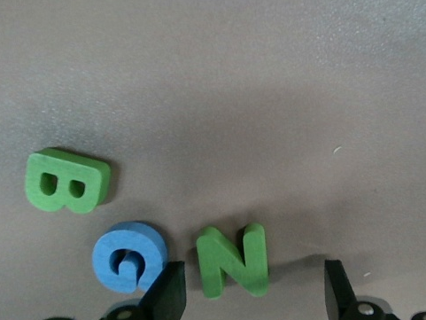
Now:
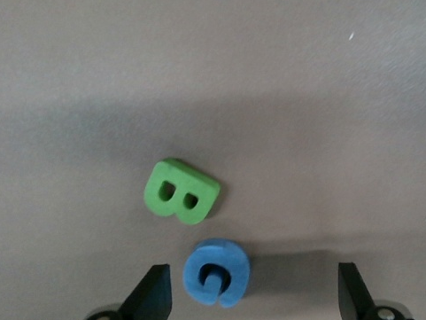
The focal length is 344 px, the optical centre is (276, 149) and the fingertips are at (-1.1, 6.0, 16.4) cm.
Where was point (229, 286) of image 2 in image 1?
[144, 269]
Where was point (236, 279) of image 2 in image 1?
[150, 260]
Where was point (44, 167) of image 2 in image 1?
out of view
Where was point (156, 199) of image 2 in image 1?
[40, 195]
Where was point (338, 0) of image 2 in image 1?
out of view
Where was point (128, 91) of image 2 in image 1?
out of view
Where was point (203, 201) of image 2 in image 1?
[90, 186]
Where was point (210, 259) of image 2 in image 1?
[117, 244]
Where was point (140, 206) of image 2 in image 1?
[25, 205]
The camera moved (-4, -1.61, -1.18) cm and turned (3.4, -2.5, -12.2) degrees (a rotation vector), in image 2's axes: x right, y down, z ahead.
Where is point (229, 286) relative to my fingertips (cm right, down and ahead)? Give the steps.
In image 1: (144, 269)
Lens distortion: small
Without the rotation = (144, 269) rotated by (-3.4, 2.5, 12.2) degrees = (134, 261)
Parallax in x = 134 − 229 = -95 px
Pixels from centre = 134 − 276 = -142 px
Depth = (focal length × move right − pixels from centre × move ahead) ÷ parallax = (344 × (-4) − (-142) × (-1.18)) ÷ (-95) = (-1376 − 167.56) ÷ (-95) = -1543.56 ÷ (-95) = 16.2 cm
Right of the camera = (x − centre x) × depth ÷ focal length = (229 − 276) × 16.2 ÷ 344 = -2.2 cm
Down from the camera = (y − centre y) × depth ÷ focal length = (286 − 149) × 16.2 ÷ 344 = 6.5 cm
From the fingertips = (right, down, depth) − fingertips = (-2.2, 6.5, 16.2) − (-1.1, 6.0, 16.4) = (-1.1, 0.5, -0.2) cm
Would closing now pinch that exact spot? yes
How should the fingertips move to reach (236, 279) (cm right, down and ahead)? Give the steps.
In image 1: (150, 260)
Lens distortion: small
Without the rotation = (150, 260) rotated by (-3.4, 2.5, 12.2) degrees = (142, 253)
Parallax in x = 142 − 236 = -94 px
Pixels from centre = 142 − 276 = -134 px
Depth = (focal length × move right − pixels from centre × move ahead) ÷ parallax = (344 × (-4) − (-134) × (-1.18)) ÷ (-94) = (-1376 − 158.12) ÷ (-94) = -1534.12 ÷ (-94) = 16.3 cm
Right of the camera = (x − centre x) × depth ÷ focal length = (236 − 276) × 16.3 ÷ 344 = -1.9 cm
Down from the camera = (y − centre y) × depth ÷ focal length = (279 − 149) × 16.3 ÷ 344 = 6.2 cm
From the fingertips = (right, down, depth) − fingertips = (-1.9, 6.2, 16.3) − (-1.1, 6.0, 16.4) = (-0.8, 0.2, -0.1) cm
Would closing now pinch that exact spot? yes
